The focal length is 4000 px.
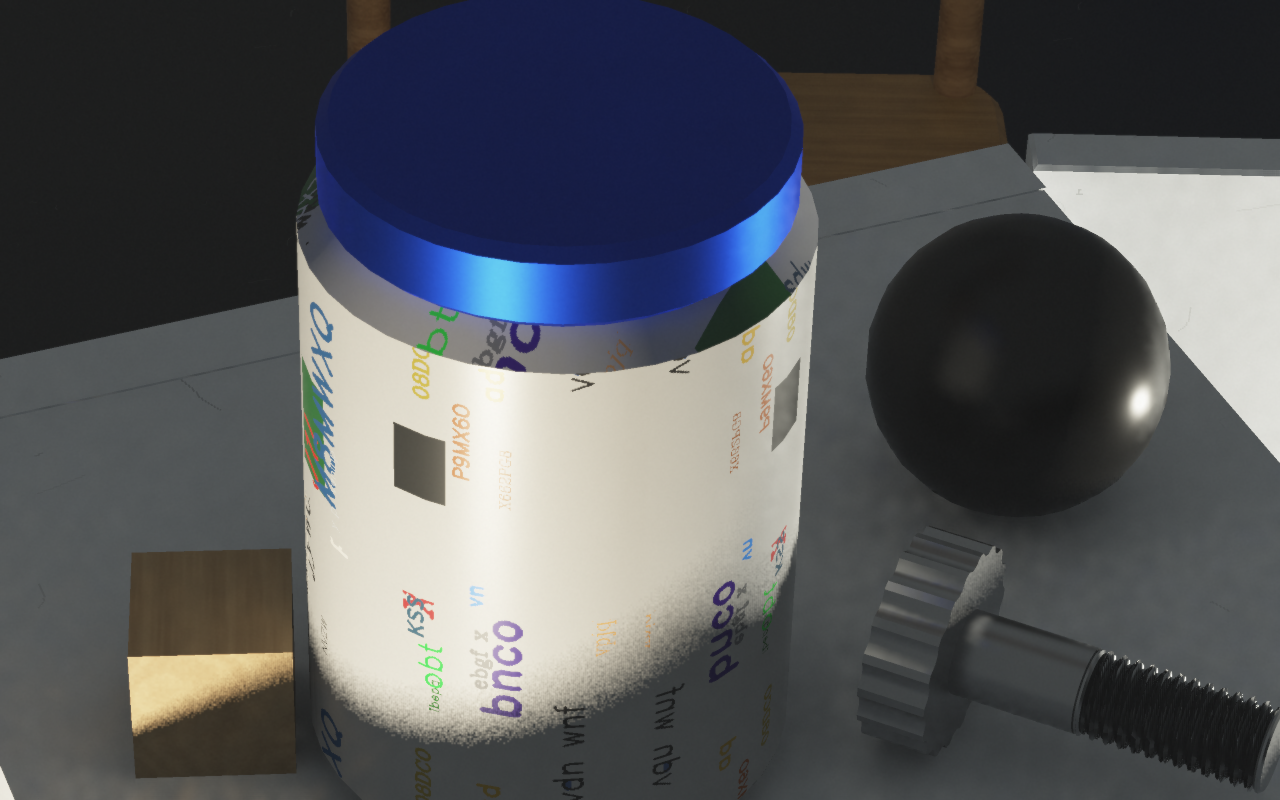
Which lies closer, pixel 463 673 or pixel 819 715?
pixel 463 673

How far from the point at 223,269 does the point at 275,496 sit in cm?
246.8

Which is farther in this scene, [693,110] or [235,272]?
[235,272]

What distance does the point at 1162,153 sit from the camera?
858 millimetres

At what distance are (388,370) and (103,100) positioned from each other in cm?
282.0

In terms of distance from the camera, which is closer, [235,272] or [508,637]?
[508,637]

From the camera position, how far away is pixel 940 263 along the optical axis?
2.407 ft

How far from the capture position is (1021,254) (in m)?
0.728

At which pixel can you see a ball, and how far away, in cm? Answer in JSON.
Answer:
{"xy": [1018, 365], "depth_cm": 72.0}

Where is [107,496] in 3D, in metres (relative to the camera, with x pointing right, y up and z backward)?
(-0.100, -0.018, -0.755)

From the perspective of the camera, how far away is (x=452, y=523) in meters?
0.631

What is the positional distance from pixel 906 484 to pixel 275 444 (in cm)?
12.1

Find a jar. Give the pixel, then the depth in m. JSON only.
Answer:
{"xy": [553, 405], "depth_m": 0.613}

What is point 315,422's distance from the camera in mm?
647

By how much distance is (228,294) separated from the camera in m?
3.180

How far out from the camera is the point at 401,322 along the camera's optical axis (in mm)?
616

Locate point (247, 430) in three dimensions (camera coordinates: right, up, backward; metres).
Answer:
(-0.076, -0.006, -0.772)

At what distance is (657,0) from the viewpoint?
3.552m

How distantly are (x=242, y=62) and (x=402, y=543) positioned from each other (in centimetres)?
284.6
